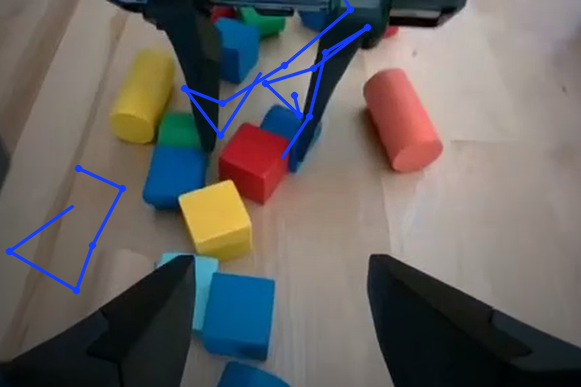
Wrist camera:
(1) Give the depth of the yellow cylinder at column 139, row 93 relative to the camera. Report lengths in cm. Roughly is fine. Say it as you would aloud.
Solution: Twenty-seven centimetres
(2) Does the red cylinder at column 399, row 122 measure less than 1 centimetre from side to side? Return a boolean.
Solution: False
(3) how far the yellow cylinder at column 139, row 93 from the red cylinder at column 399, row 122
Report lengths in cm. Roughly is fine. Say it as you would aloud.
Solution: Sixteen centimetres
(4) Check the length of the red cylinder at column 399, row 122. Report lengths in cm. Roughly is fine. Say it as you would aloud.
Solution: Seven centimetres
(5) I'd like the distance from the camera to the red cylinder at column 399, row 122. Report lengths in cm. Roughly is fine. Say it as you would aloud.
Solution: Twenty-five centimetres
